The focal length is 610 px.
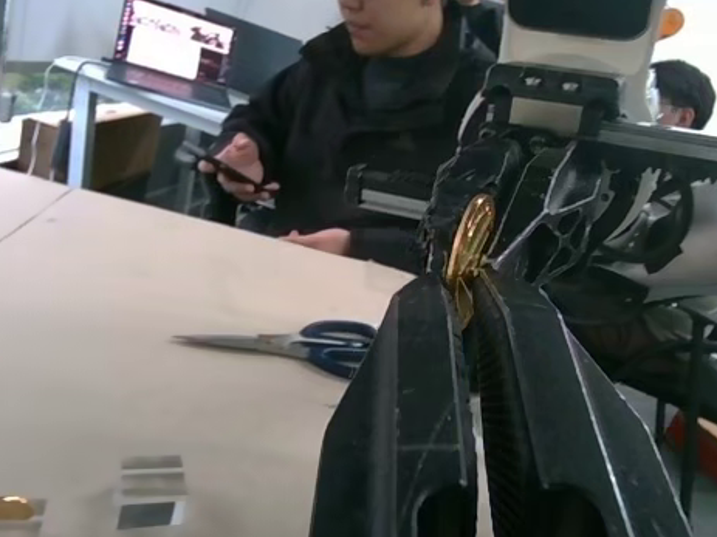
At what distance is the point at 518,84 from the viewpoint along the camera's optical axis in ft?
0.552

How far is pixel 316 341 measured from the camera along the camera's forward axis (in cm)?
49.1

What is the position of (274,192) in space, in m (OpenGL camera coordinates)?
(-0.131, 0.122, -0.993)

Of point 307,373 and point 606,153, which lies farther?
point 307,373

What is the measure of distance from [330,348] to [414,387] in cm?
42.6

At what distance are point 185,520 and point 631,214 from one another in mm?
243

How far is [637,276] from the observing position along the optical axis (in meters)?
0.289

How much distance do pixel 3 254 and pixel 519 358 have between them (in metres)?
0.522

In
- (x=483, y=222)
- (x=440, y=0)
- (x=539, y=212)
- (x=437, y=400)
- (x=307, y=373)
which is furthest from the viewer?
(x=440, y=0)

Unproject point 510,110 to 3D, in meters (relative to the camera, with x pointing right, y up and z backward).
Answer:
(0.043, 0.045, -0.169)

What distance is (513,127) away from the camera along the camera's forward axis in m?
0.169

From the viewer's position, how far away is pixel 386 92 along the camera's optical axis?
35.67 inches

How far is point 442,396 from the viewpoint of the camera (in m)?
0.064

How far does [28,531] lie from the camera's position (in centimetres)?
25.7

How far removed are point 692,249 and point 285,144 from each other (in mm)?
771

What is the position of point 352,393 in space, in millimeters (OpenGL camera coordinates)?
(-1, -14, -69)

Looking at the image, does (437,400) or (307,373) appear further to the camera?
(307,373)

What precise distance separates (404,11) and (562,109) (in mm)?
782

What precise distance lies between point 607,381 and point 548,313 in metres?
0.013

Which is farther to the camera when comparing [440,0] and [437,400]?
[440,0]

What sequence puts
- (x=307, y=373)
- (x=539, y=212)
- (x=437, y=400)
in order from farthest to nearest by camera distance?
(x=307, y=373)
(x=539, y=212)
(x=437, y=400)

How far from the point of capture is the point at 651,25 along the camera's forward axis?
0.151 metres

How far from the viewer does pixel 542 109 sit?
6.53 inches
